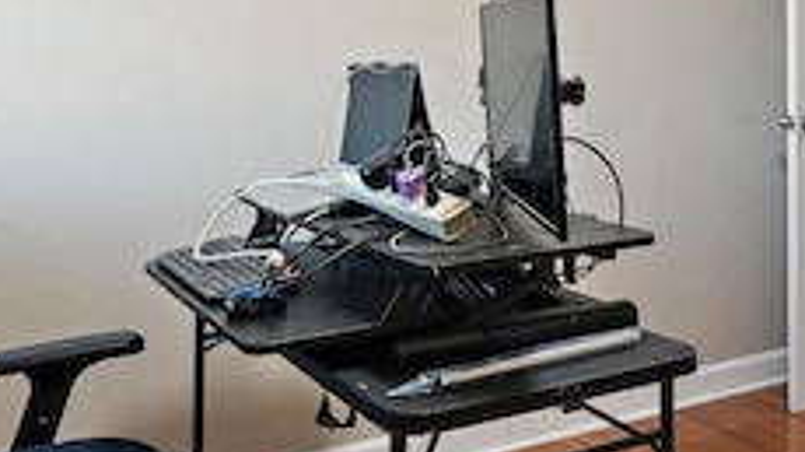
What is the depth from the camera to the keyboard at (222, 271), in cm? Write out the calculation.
Edge pixels: (154, 258), (265, 280)
Actual size across the view ≈ 22.2 cm
Apparent size = √((265 − 154)² + (280 − 258)²) = 113 px
Focal length ≈ 1080 px
Depth = focal length × actual size ÷ apparent size = 1080 × 22.2 ÷ 113 = 212.2 cm
